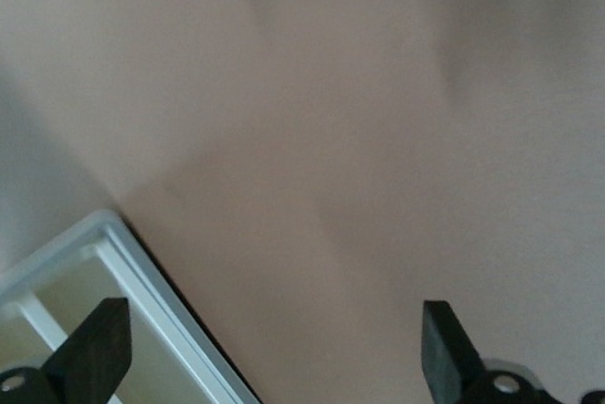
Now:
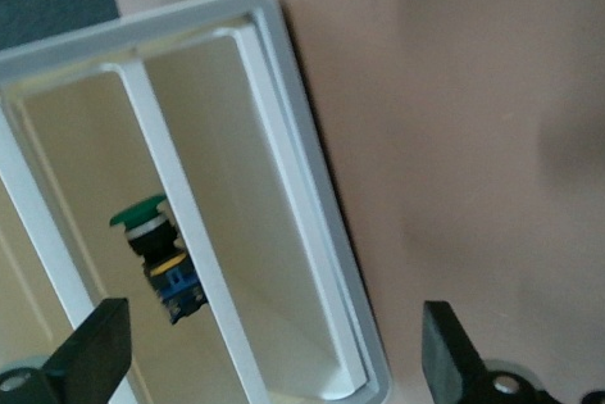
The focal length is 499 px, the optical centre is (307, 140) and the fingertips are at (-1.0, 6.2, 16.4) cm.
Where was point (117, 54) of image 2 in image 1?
[15, 296]
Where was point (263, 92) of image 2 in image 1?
[134, 288]
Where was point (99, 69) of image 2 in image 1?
[3, 314]
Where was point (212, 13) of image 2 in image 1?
[76, 242]
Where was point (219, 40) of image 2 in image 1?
[88, 259]
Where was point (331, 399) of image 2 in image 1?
out of view
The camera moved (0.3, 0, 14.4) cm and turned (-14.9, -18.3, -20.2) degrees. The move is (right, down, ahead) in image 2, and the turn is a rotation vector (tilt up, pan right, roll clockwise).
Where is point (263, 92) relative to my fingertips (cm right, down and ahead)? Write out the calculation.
In image 1: (134, 288)
Lens distortion: small, but there's too little parallax to triangulate reliably
Depth by eye ≈ 28.8 cm
Right of the camera = (x - centre x) · depth / focal length = (263 - 307) · 28.8 / 499 = -2.5 cm
Down from the camera = (y - centre y) · depth / focal length = (92 - 140) · 28.8 / 499 = -2.8 cm
From the fingertips = (right, down, depth) - fingertips = (-2.5, -2.8, 28.8) - (-1.0, 6.2, 16.4) = (-1.5, -9.0, 12.4) cm
If I closed now, would that point be between the fingertips? no
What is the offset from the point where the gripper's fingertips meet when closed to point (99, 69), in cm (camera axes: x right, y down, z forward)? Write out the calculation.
In image 1: (3, 314)
Lens distortion: small
Without the rotation = (3, 314) rotated by (14.9, 18.3, 20.2) degrees = (182, 95)
Disparity in x = 182 - 99 = 83 px
Pixels from centre = 182 - 307 = -125 px
Depth = (focal length · move right - pixels from centre · move ahead) / disparity = (499 · 0.3 - (-125) · 14.4) / 83 = (149.7 - (-1800)) / 83 = 1949.7 / 83 = 23.5 cm
Right of the camera = (x - centre x) · depth / focal length = (99 - 307) · 23.5 / 499 = -9.8 cm
Down from the camera = (y - centre y) · depth / focal length = (69 - 140) · 23.5 / 499 = -3.3 cm
From the fingertips = (right, down, depth) - fingertips = (-9.8, -3.3, 23.5) - (-1.0, 6.2, 16.4) = (-8.8, -9.5, 7.1) cm
If I closed now, would that point be between the fingertips? no
